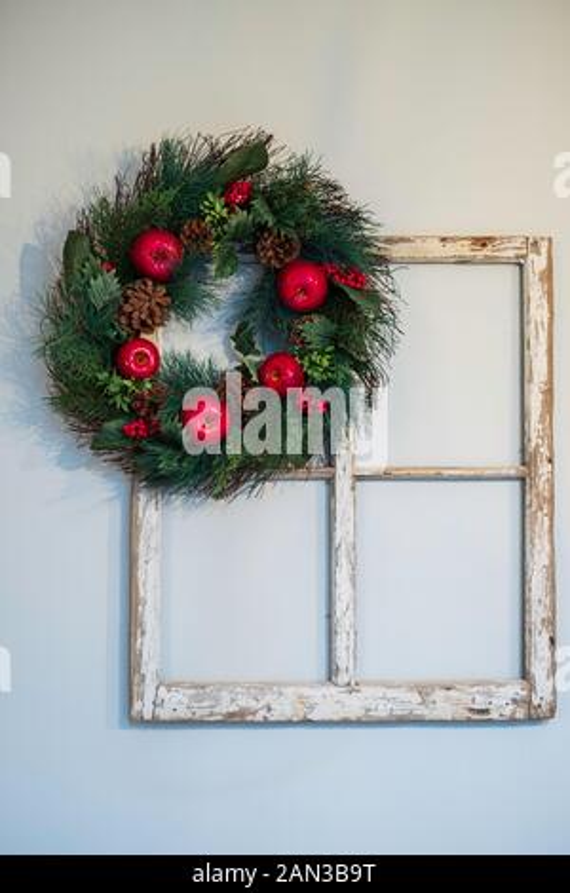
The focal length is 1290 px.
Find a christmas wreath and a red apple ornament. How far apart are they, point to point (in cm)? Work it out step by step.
Christmas wreath: at (183, 276), depth ~ 194.6 cm
Red apple ornament: at (303, 285), depth ~ 190.5 cm
Offset across the image ~ 18.1 cm
Depth offset = 194.6 - 190.5 = 4.1 cm
Total distance = sqrt(offset across the image**2 + depth offset**2) = sqrt(18.1**2 + 4.1**2) = 18.6 cm
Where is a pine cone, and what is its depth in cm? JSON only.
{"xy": [143, 306], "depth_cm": 191.9}
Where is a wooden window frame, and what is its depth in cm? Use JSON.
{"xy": [344, 624], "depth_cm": 196.6}
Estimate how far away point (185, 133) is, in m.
2.000
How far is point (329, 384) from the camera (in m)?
1.938
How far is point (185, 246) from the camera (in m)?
1.935
